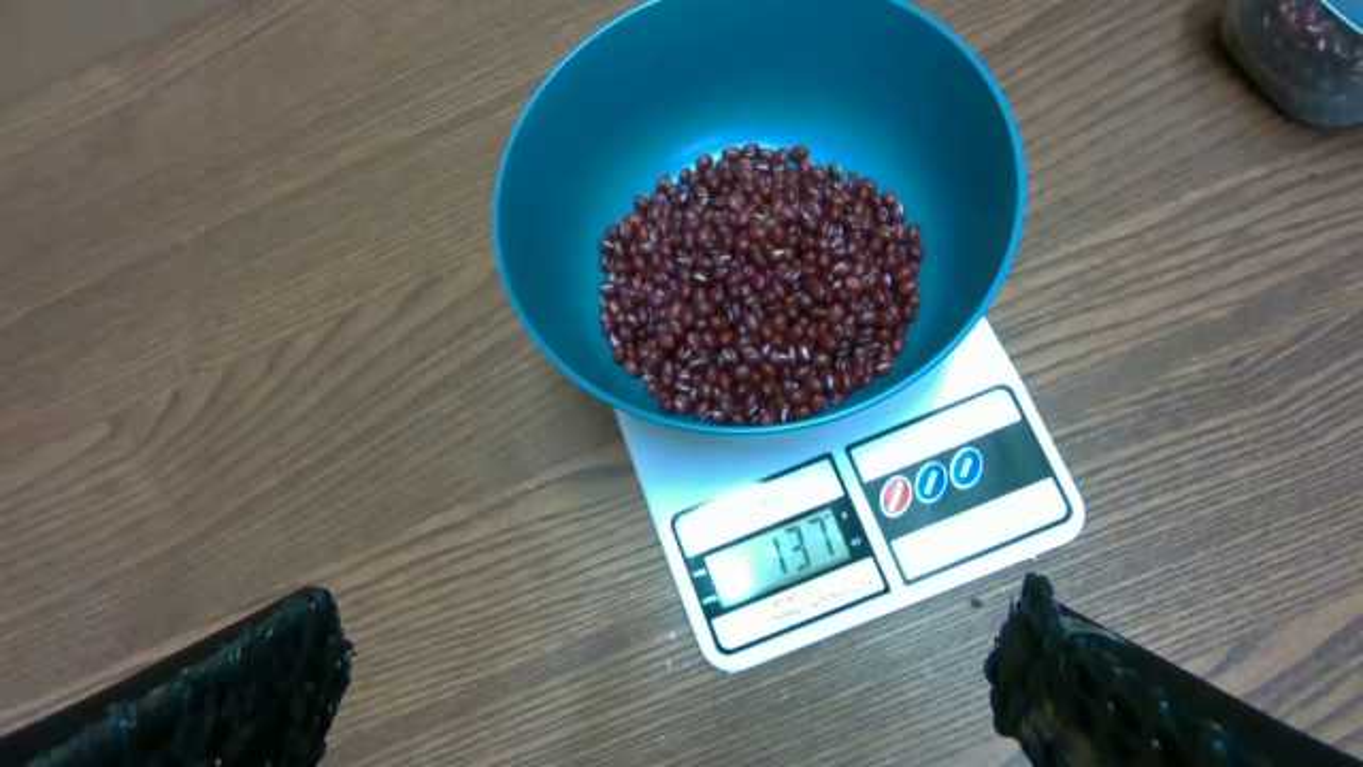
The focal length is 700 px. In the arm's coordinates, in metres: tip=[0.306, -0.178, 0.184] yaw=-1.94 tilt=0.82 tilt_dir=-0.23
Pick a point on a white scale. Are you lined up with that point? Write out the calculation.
White scale: at (831, 520)
Where the gripper would land if lowered straight down: (746, 639)
Error right in the picture: about 0.034 m
Error up in the picture: about 0.043 m
Picture right, in the arm's axes = (cos(yaw), sin(yaw)) = (cos(-1.94), sin(-1.94)) = (-0.361, -0.933)
Picture up, in the arm's axes = (-sin(yaw), cos(yaw)) = (0.933, -0.361)
Move = error right * picture right + error up * picture up = 0.034 * (-0.361, -0.933) + 0.043 * (0.933, -0.361) = (0.028, -0.047) m
Target = tip + move = (0.306, -0.178) + (0.028, -0.047) = (0.334, -0.225) m
Distance to move = sqrt(0.028^2 + (-0.047)^2) = 0.055 m
Lined up (within 0.02 m)? 0.055 >= 0.02, so no
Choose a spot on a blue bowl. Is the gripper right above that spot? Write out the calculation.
Blue bowl: at (844, 75)
Where the gripper would land if lowered straight down: (746, 639)
Error right in the picture: about 0.046 m
Error up in the picture: about 0.201 m
Picture right, in the arm's axes = (cos(yaw), sin(yaw)) = (cos(-1.94), sin(-1.94)) = (-0.361, -0.933)
Picture up, in the arm's axes = (-sin(yaw), cos(yaw)) = (0.933, -0.361)
Move = error right * picture right + error up * picture up = 0.046 * (-0.361, -0.933) + 0.201 * (0.933, -0.361) = (0.171, -0.115) m
Target = tip + move = (0.306, -0.178) + (0.171, -0.115) = (0.477, -0.293) m
Distance to move = sqrt(0.171^2 + (-0.115)^2) = 0.206 m
Lined up (within 0.02 m)? 0.206 >= 0.02, so no
